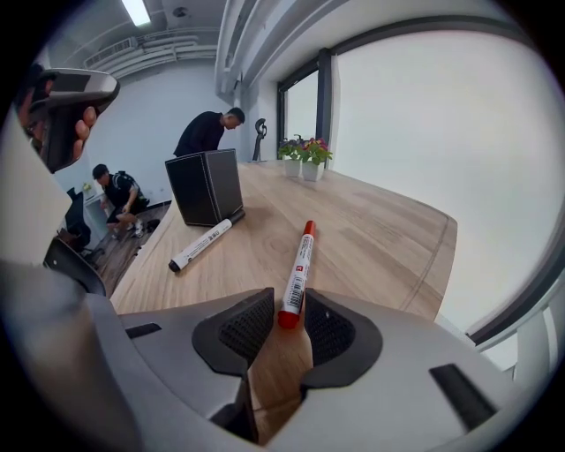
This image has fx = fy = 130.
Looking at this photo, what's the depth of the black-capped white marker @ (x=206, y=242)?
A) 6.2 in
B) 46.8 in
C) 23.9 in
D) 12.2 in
A
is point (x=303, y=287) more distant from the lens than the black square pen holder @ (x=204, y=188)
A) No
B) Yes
A
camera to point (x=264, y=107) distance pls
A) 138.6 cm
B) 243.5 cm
A
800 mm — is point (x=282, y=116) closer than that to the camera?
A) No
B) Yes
A
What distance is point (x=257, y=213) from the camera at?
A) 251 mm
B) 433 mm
A
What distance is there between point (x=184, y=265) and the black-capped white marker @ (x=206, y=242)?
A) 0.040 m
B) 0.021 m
A
